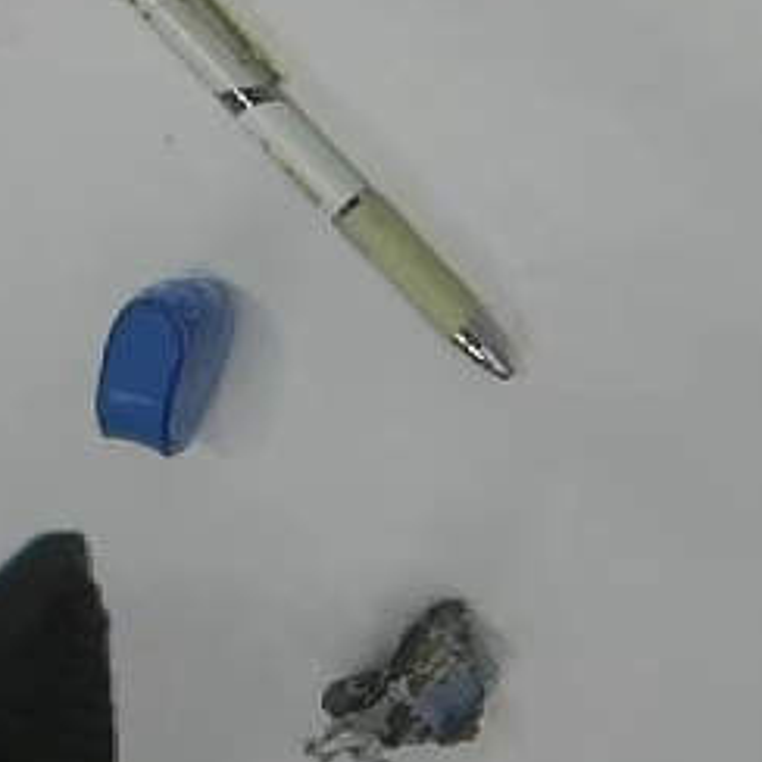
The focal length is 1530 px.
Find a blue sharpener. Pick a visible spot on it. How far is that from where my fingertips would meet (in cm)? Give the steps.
Where the fingertips would meet: pixel (449, 572), depth ≈ 12.1 cm
Blue sharpener: pixel (170, 338), depth ≈ 33.9 cm
Forward = object depth - fingertip depth = 33.9 - 12.1 = 21.8 cm
Right of the fingertips ≈ -6.4 cm
Down from the fingertips ≈ -0.6 cm
Straight-line distance = √(forward² + right² + down²) = √(21.8² + (-6.4)² + (-0.6)²) = 22.7 cm
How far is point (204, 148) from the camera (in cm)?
37.3
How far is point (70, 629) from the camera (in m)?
0.106
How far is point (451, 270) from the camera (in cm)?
36.4
